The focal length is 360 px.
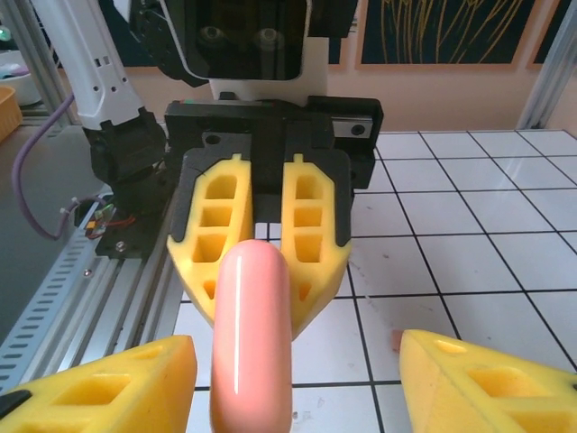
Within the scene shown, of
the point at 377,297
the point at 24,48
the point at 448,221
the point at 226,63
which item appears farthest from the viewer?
the point at 24,48

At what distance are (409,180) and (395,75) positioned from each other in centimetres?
27.0

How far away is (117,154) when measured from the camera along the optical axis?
42.4cm

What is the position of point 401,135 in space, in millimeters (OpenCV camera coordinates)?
(227, -169, 710)

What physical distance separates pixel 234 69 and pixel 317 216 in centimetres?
6.0

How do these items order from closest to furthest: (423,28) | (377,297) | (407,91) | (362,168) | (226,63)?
(226,63) → (362,168) → (377,297) → (423,28) → (407,91)

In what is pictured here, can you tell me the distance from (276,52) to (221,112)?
4.1 centimetres

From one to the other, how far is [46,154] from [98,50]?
0.394 metres

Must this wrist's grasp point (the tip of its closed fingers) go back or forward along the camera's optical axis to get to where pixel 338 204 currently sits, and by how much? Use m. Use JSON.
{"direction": "forward", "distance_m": 0.039}

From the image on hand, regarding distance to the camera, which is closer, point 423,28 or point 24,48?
point 24,48

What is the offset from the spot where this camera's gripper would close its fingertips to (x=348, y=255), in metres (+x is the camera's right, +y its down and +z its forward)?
(0.019, -0.022, 0.033)

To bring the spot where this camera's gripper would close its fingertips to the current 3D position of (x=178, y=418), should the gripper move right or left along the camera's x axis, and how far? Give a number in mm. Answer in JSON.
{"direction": "left", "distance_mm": 27}

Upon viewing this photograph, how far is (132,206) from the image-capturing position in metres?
0.490

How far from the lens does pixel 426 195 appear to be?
55.8 cm

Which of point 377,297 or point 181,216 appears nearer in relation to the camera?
point 181,216

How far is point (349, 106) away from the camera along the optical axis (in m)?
0.159

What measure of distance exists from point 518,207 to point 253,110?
52.5cm

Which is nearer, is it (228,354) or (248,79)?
(228,354)

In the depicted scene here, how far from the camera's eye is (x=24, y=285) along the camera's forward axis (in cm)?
42.6

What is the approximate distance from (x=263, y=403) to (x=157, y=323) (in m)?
0.341

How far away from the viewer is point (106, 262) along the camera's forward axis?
1.473 feet

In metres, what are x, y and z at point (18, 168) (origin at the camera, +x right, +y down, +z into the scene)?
(-0.286, -0.055, 0.373)

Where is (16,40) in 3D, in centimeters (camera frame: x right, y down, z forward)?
(-44.2, -29.3, 57.6)

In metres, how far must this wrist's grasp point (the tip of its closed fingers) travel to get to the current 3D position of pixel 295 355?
0.279

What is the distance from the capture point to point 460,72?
0.724 metres

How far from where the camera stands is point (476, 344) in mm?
362

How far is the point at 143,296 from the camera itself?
1.355ft
